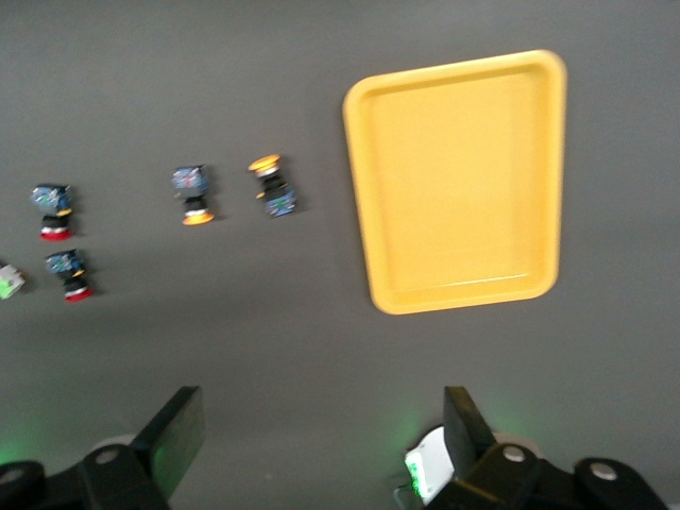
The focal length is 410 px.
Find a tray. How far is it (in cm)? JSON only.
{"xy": [454, 143], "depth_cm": 54.4}
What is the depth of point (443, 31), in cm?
49.5
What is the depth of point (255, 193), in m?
0.586
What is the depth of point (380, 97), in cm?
52.4
